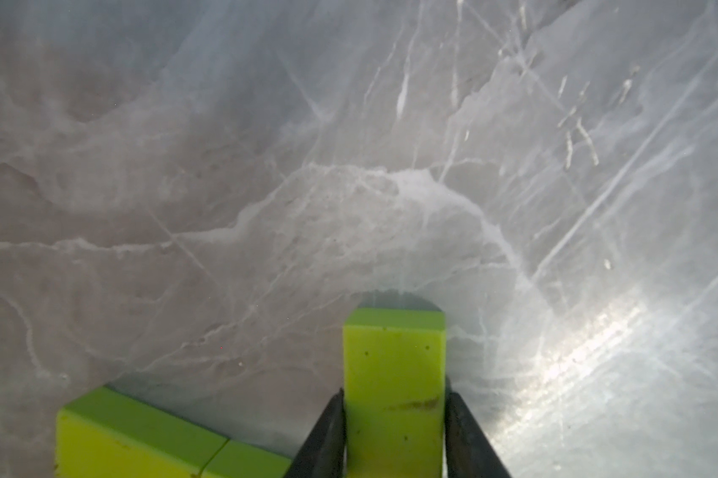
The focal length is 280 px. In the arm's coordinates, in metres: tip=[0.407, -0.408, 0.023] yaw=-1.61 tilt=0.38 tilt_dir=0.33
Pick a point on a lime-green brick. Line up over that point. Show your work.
Lime-green brick: pixel (393, 351)
Where the gripper would land: (396, 409)
Offset right in the picture: about 0.000 m
Offset up in the picture: about 0.024 m
Picture right, in the arm's axes = (cos(yaw), sin(yaw)) = (cos(-1.61), sin(-1.61)) = (-0.039, -0.999)
Picture up, in the arm's axes = (-sin(yaw), cos(yaw)) = (0.999, -0.039)
Move = offset right * picture right + offset up * picture up = 0.000 * (-0.039, -0.999) + 0.024 * (0.999, -0.039) = (0.024, -0.001) m
Goal = tip + move = (0.407, -0.408) + (0.024, -0.001) = (0.431, -0.409) m
Length of the move = sqrt(0.024^2 + (-0.001)^2) = 0.024 m
Lined up before the move (within 0.02 m)? 0.024 >= 0.02, so no
